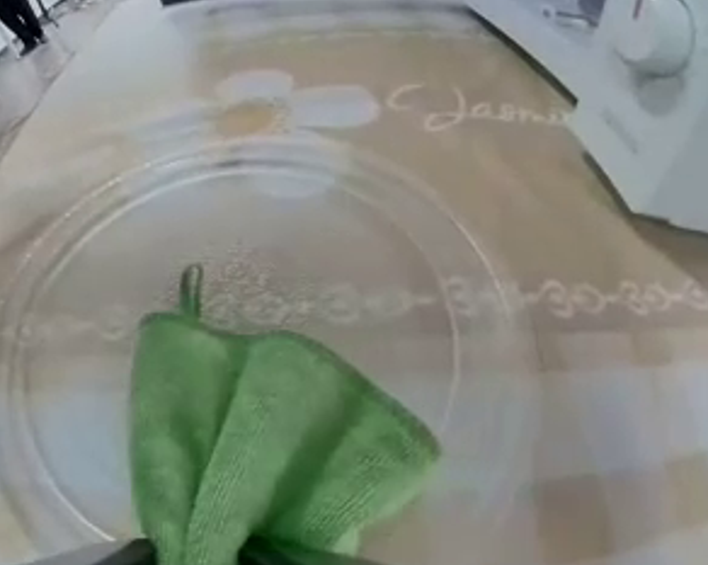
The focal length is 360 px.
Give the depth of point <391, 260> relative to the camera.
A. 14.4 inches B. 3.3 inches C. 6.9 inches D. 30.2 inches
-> C. 6.9 inches
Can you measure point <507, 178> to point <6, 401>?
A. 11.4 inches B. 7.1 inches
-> A. 11.4 inches
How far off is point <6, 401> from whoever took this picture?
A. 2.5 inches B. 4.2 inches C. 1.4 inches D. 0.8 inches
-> B. 4.2 inches
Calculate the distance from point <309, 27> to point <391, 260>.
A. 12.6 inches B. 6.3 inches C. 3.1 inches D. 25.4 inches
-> A. 12.6 inches
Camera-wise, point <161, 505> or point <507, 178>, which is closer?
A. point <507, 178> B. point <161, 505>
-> B. point <161, 505>
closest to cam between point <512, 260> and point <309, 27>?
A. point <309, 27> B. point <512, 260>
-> B. point <512, 260>
